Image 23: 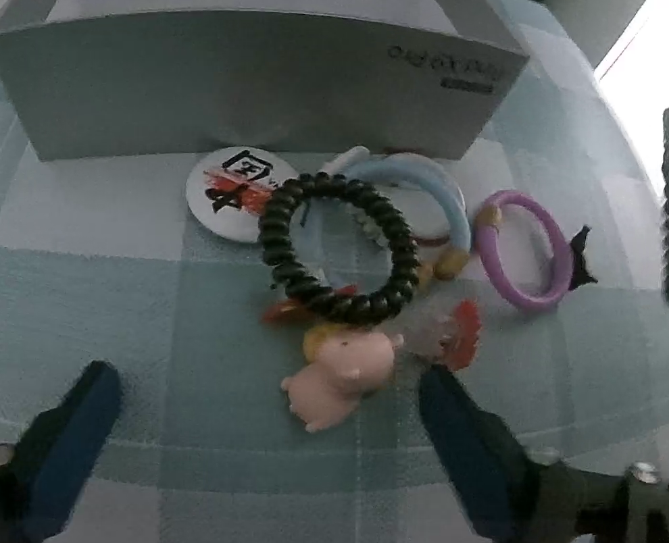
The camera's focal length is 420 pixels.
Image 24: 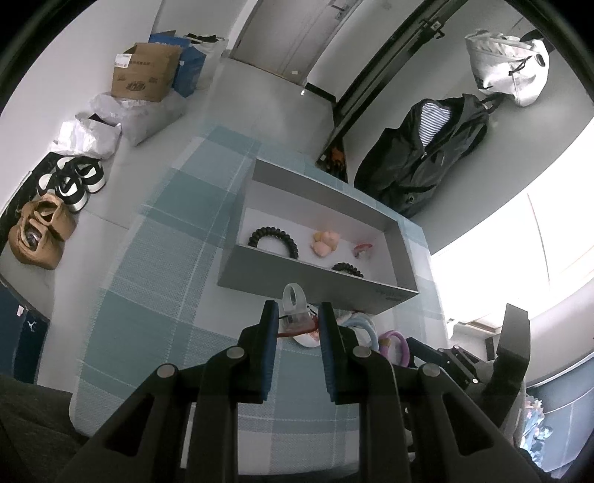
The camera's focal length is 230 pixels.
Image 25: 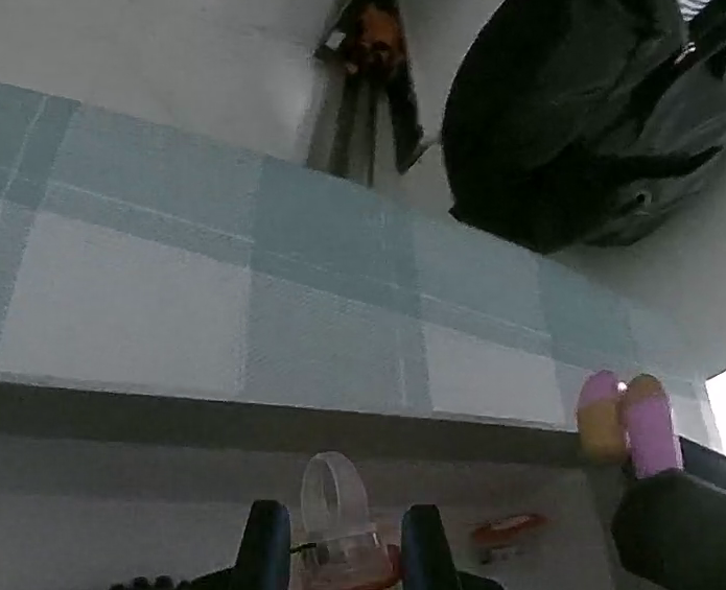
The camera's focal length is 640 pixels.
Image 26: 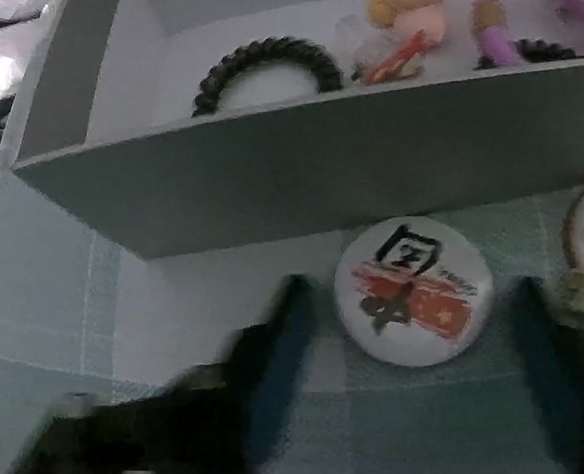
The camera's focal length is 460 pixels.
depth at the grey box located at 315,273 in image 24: 160 mm.
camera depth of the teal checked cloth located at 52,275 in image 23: 112 mm.
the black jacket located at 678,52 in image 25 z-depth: 408 mm.
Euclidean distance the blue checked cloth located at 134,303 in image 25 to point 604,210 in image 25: 393 mm.
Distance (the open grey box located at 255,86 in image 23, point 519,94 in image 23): 172 mm.
